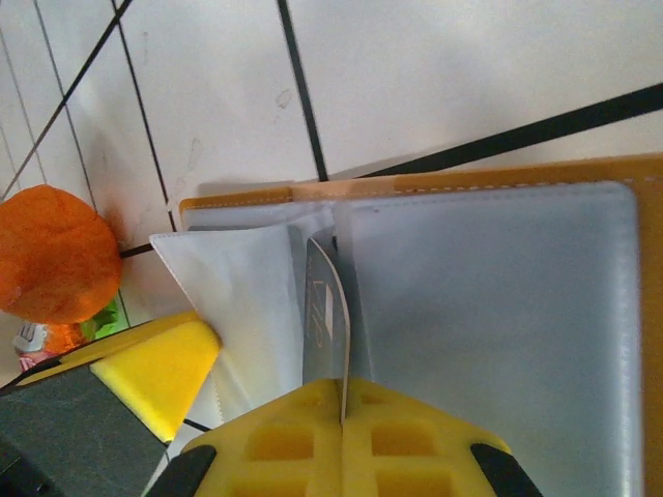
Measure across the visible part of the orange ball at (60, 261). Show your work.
Physical size ≈ 7.2 cm
Edges: (60, 189), (60, 323)
Apparent size = 323 - 189 = 134 px
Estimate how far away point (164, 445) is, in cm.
13.0
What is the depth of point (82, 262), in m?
0.205
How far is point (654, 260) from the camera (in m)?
0.062
